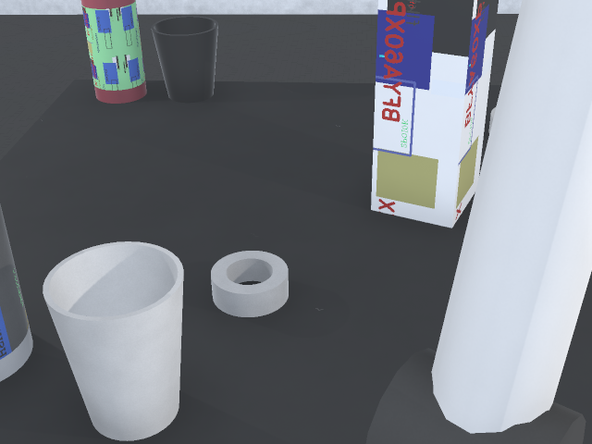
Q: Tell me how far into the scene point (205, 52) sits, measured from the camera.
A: I'd say 32.5 inches.
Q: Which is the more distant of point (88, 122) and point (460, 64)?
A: That would be point (88, 122).
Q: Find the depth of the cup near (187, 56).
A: Somewhere near 32.2 inches.
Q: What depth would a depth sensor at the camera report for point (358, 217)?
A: I'd estimate 25.0 inches.
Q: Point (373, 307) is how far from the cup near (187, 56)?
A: It's about 15.8 inches.
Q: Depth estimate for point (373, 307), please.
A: It's about 21.0 inches away.
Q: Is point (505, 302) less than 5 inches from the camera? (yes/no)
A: no
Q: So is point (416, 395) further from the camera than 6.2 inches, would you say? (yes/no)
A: yes
